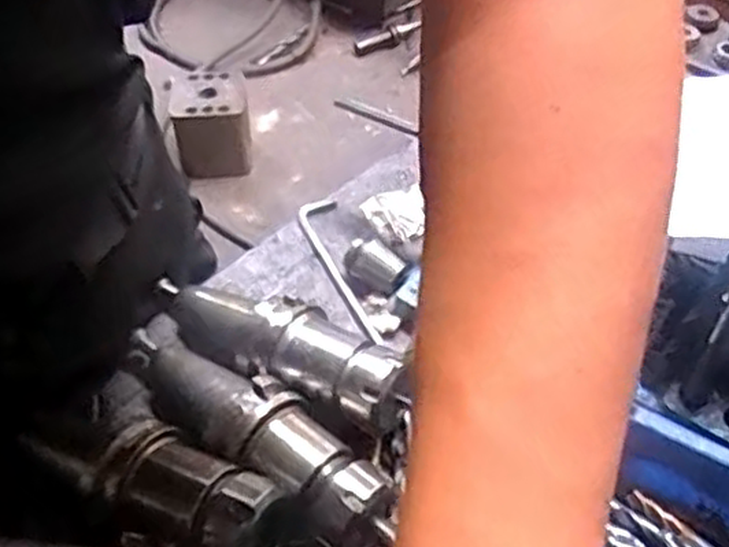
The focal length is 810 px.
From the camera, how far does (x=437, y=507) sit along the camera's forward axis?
20.7cm

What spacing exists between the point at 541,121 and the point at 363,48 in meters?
2.01

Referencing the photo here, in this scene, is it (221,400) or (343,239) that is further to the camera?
(343,239)

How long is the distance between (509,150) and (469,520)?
0.310 ft

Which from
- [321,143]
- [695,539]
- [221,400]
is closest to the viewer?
[695,539]

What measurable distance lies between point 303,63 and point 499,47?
1.96 metres

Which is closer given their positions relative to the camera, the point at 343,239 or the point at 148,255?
the point at 148,255

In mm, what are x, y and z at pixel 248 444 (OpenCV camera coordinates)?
(-63, 94, 444)

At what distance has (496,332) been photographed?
20.8 cm

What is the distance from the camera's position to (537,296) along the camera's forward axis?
0.21 meters

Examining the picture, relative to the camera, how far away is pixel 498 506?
201 mm

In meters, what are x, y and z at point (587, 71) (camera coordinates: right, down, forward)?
(0.057, -0.051, 0.207)

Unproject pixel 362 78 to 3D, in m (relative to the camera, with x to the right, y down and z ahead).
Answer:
(-0.005, -0.506, 2.111)

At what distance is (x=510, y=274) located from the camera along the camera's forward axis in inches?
8.23

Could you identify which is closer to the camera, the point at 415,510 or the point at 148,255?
the point at 415,510

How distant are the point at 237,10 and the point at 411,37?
49.9 cm

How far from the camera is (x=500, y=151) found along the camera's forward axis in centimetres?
21.0

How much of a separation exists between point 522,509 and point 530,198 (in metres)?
0.08

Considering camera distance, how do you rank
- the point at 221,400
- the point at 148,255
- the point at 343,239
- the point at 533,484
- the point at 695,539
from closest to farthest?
1. the point at 533,484
2. the point at 695,539
3. the point at 221,400
4. the point at 148,255
5. the point at 343,239

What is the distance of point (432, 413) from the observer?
217mm

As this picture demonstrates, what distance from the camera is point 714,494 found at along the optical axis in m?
0.39

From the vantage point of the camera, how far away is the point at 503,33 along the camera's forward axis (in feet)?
0.70

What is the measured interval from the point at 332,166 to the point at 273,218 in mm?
247
